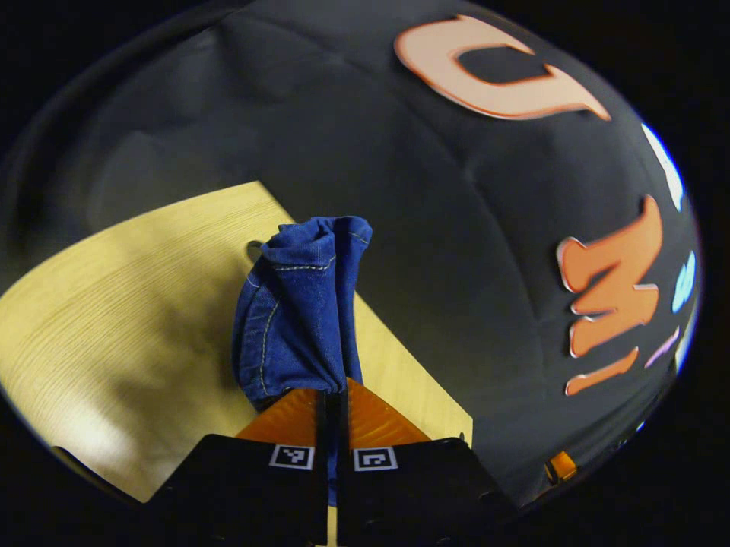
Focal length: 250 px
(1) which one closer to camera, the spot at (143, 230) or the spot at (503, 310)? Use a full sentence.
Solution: Comparing the spot at (143, 230) with the spot at (503, 310), the nearer to the camera is the spot at (143, 230).
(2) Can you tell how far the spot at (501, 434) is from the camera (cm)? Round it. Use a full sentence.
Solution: The distance between the lens and the spot at (501, 434) is 74 cm.
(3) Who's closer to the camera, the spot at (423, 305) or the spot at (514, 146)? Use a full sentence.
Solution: Depth-wise, of the spot at (423, 305) and the spot at (514, 146), the nearer is the spot at (514, 146).
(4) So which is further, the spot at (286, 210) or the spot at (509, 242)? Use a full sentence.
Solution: In terms of distance to the camera, between the spot at (286, 210) and the spot at (509, 242) the larger belongs to the spot at (286, 210).
